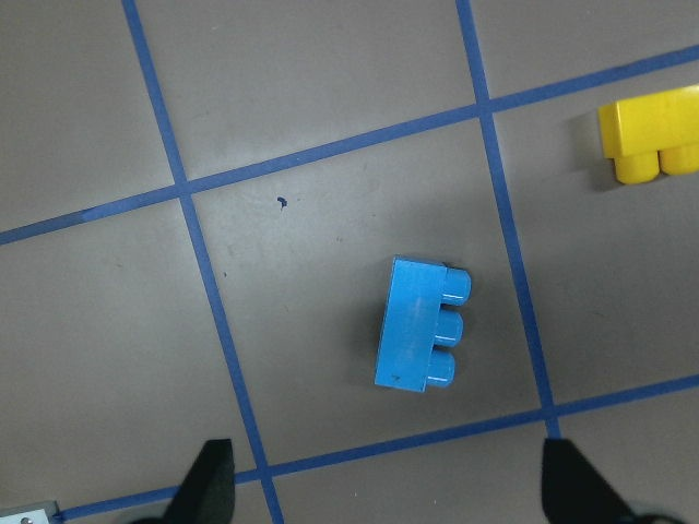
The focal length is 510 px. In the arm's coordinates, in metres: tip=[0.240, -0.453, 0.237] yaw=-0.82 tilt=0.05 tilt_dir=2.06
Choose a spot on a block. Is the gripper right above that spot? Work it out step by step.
Block: at (418, 324)
Going straight down, the gripper lands at: (384, 313)
Error right in the picture ≈ 0.024 m
Error up in the picture ≈ -0.009 m
Picture right, in the arm's axes = (cos(yaw), sin(yaw)) = (cos(-0.82), sin(-0.82)) = (0.682, -0.731)
Picture up, in the arm's axes = (-sin(yaw), cos(yaw)) = (0.731, 0.682)
Move = error right × picture right + error up × picture up = 0.024 × (0.682, -0.731) + (-0.009) × (0.731, 0.682) = (0.010, -0.024) m
Target = tip + move = (0.240, -0.453) + (0.010, -0.024) = (0.250, -0.477) m
Length of the move = √(0.010² + (-0.024)²) = 0.026 m
Lined up (within 0.02 m)? 0.026 ≥ 0.02, so no
